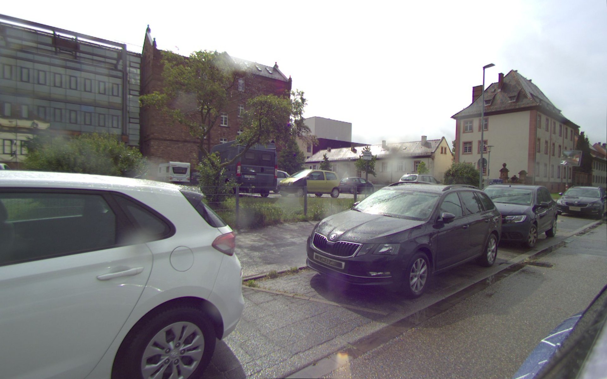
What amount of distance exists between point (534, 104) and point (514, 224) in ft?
149

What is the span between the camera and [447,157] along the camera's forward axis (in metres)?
56.7

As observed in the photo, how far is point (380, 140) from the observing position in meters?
66.4

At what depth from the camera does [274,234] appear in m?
7.69

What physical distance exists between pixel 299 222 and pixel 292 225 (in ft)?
2.66

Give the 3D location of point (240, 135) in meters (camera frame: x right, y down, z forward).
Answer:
(-1.95, -1.61, 10.35)

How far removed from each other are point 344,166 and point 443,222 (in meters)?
67.6

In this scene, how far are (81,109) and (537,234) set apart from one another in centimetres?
4890

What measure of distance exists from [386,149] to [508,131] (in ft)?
73.7

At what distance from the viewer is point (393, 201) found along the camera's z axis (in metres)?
6.26

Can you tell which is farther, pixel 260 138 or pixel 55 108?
pixel 55 108

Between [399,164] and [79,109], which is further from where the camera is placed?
[399,164]

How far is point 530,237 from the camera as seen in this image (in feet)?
25.1

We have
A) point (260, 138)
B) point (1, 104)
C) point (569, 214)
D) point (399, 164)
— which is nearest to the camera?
point (260, 138)

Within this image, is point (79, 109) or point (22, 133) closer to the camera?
point (22, 133)

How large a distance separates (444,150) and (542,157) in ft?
47.3

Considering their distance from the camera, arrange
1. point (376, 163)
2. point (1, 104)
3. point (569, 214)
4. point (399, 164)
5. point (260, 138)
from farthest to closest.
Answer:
point (376, 163), point (399, 164), point (1, 104), point (569, 214), point (260, 138)

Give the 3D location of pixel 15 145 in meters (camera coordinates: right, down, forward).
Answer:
(-30.43, -4.16, 33.66)

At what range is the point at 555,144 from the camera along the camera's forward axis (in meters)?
48.0

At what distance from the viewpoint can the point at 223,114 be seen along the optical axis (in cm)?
1062

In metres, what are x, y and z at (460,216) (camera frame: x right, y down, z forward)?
(2.58, 0.47, 5.02)

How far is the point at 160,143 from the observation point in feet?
139

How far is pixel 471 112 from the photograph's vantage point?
1924 inches
